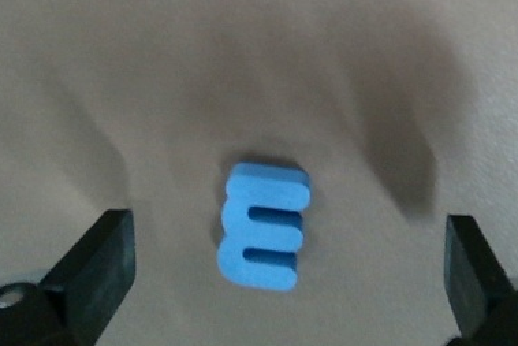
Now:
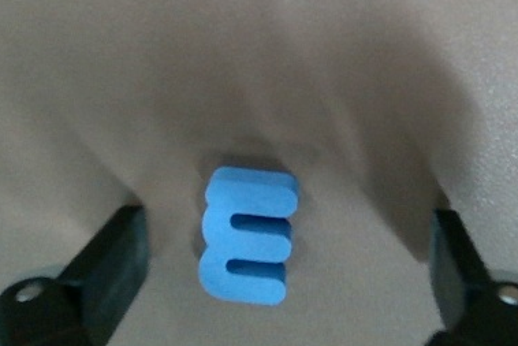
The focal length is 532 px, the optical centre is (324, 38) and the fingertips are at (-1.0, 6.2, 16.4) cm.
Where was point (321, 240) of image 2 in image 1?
[330, 233]
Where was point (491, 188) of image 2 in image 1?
[488, 189]
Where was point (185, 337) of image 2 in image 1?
[202, 318]
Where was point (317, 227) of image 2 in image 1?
[327, 221]
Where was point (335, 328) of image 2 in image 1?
[340, 315]
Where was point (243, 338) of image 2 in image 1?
[256, 321]
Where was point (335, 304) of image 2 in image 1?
[341, 292]
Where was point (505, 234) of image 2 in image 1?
[500, 232]
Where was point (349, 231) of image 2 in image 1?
[356, 225]
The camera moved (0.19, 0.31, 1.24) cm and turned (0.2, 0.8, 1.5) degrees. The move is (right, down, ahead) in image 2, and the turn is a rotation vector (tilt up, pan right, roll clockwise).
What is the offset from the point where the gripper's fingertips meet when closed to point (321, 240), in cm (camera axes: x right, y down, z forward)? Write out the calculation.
Match in image 1: (330, 233)
Lens distortion: small
Corrected for the turn = (330, 233) rotated by (-0.2, -0.8, -1.5) degrees = (328, 235)
Shift in x = 328 - 321 = 7 px, too small to triangulate
Depth ≈ 14.9 cm
Right of the camera = (x - centre x) × depth / focal length = (321 - 324) × 14.9 / 532 = -0.1 cm
Down from the camera = (y - centre y) × depth / focal length = (240 - 38) × 14.9 / 532 = 5.7 cm
Offset = (right, down, depth) - fingertips = (-0.1, 5.7, 14.9) - (-1.0, 6.2, 16.4) = (0.9, -0.5, -1.5) cm
Between the fingers? yes
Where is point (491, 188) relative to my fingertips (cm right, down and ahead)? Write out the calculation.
Match in image 1: (488, 189)
Lens distortion: small
Corrected for the turn = (488, 189) rotated by (-0.2, -0.8, -1.5) degrees = (484, 186)
Shift in x = 484 - 491 = -7 px, too small to triangulate
Depth ≈ 14.6 cm
Right of the camera = (x - centre x) × depth / focal length = (491 - 324) × 14.6 / 532 = 4.6 cm
Down from the camera = (y - centre y) × depth / focal length = (188 - 38) × 14.6 / 532 = 4.1 cm
Offset = (right, down, depth) - fingertips = (4.6, 4.1, 14.6) - (-1.0, 6.2, 16.4) = (5.6, -2.1, -1.8) cm
Between the fingers? no
